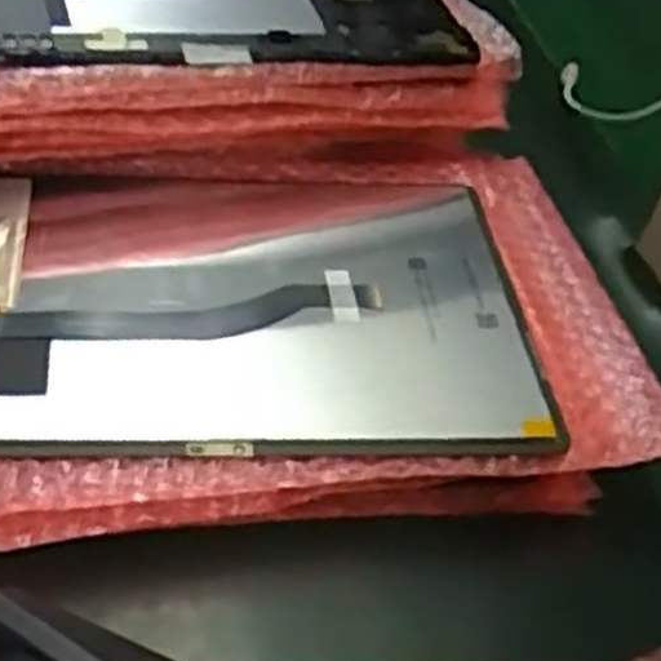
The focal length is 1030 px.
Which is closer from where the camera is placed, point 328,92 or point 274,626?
point 274,626

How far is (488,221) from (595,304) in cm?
6.8

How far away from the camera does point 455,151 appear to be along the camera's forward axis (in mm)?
516

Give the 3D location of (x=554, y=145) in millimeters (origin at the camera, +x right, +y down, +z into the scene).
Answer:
(126, -105, 599)

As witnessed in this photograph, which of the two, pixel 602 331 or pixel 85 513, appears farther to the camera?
pixel 602 331

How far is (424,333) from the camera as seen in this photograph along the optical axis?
1.386 feet

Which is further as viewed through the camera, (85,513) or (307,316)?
(307,316)

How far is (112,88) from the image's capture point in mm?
429

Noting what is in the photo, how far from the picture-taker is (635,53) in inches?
32.31

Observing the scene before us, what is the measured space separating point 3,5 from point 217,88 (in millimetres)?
100

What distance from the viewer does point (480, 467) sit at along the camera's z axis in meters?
0.383

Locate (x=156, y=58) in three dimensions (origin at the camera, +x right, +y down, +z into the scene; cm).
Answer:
(-7.6, -11.8, 44.3)

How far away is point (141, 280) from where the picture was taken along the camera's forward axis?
0.485 meters

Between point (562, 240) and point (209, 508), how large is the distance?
0.217 m

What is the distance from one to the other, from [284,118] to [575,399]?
176 millimetres

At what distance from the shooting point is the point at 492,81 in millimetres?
504

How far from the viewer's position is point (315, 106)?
468 mm

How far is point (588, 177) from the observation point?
59.1cm

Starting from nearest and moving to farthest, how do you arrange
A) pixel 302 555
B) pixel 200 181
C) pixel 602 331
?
1. pixel 302 555
2. pixel 602 331
3. pixel 200 181

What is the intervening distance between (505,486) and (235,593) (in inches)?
4.42

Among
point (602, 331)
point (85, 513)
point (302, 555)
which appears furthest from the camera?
point (602, 331)

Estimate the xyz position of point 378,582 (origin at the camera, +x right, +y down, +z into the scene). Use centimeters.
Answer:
(1.8, 9.8, 40.2)
